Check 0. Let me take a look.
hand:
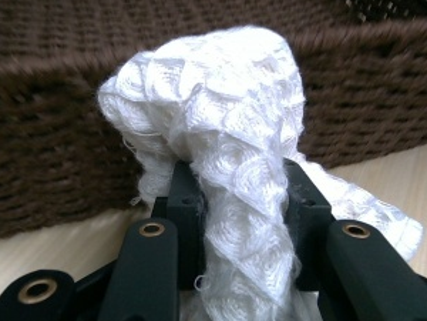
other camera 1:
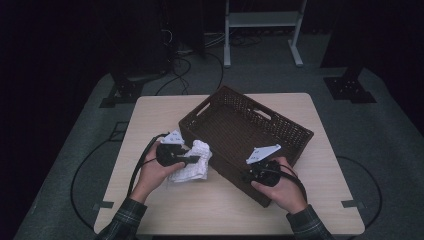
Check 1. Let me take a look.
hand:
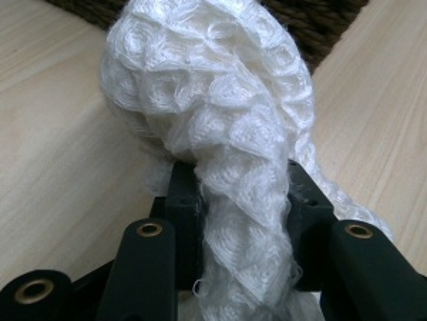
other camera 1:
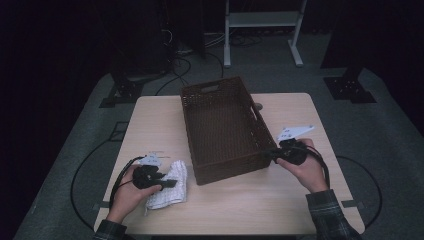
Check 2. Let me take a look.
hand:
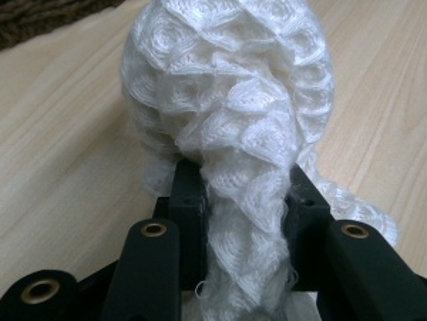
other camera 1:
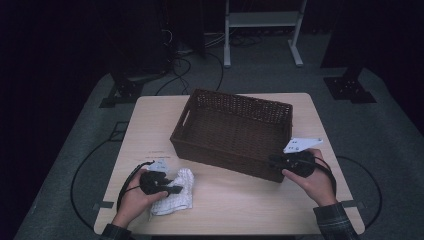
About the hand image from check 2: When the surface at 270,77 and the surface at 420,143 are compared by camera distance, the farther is the surface at 420,143.
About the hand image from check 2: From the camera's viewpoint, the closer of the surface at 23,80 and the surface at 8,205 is the surface at 8,205.
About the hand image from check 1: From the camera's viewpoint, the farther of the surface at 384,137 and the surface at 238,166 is the surface at 384,137.
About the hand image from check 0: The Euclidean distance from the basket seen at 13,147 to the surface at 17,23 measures 219 mm.
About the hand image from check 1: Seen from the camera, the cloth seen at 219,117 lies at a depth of 76 mm.
